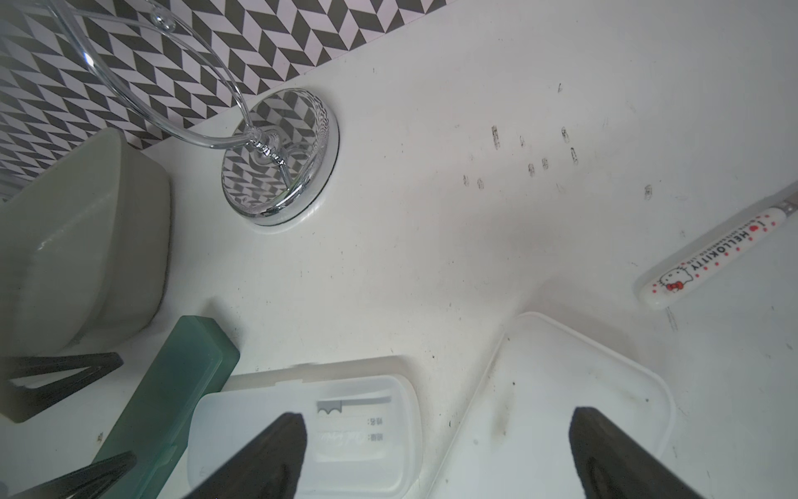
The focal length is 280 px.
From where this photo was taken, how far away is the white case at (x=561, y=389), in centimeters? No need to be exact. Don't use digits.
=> Fifteen centimetres.
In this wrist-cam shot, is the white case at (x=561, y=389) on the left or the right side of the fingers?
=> Right.
